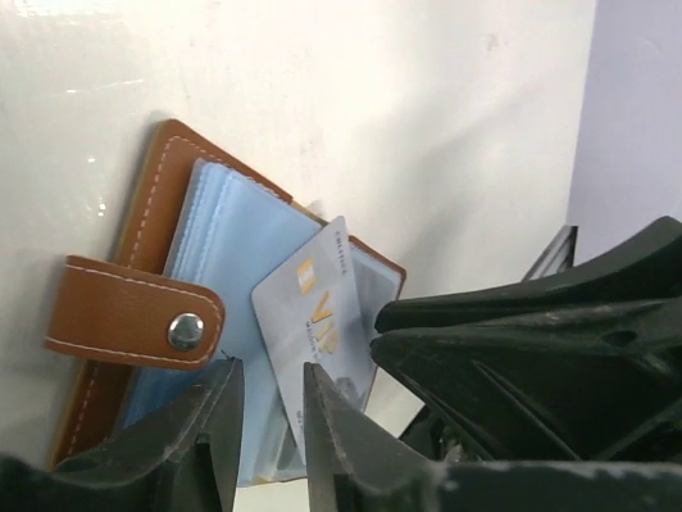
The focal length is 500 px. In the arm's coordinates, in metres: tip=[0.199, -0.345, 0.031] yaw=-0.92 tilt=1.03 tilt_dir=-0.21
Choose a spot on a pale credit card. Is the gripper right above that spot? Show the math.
Pale credit card: pixel (305, 304)
Going straight down, the gripper lands at: (240, 350)
Offset right in the image ≈ 0.031 m
Offset up in the image ≈ 0.008 m
Image right, in the arm's axes = (cos(yaw), sin(yaw)) = (cos(-0.92), sin(-0.92)) = (0.606, -0.796)
Image up, in the arm's axes = (-sin(yaw), cos(yaw)) = (0.796, 0.606)
Move = offset right × image right + offset up × image up = 0.031 × (0.606, -0.796) + 0.008 × (0.796, 0.606) = (0.025, -0.020) m
Goal = tip + move = (0.199, -0.345) + (0.025, -0.020) = (0.224, -0.365) m
Distance to move = √(0.025² + (-0.020)²) = 0.032 m
Lined up (within 0.02 m)? 0.032 ≥ 0.02, so no
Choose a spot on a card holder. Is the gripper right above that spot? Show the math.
Card holder: pixel (116, 308)
Going straight down, the gripper lands at: (240, 350)
Offset right in the image ≈ -0.043 m
Offset up in the image ≈ 0.026 m
Image right, in the arm's axes = (cos(yaw), sin(yaw)) = (cos(-0.92), sin(-0.92)) = (0.606, -0.796)
Image up, in the arm's axes = (-sin(yaw), cos(yaw)) = (0.796, 0.606)
Move = offset right × image right + offset up × image up = -0.043 × (0.606, -0.796) + 0.026 × (0.796, 0.606) = (-0.005, 0.050) m
Goal = tip + move = (0.199, -0.345) + (-0.005, 0.050) = (0.194, -0.295) m
Distance to move = √((-0.005)² + 0.050²) = 0.050 m
Lined up (within 0.02 m)? 0.050 ≥ 0.02, so no
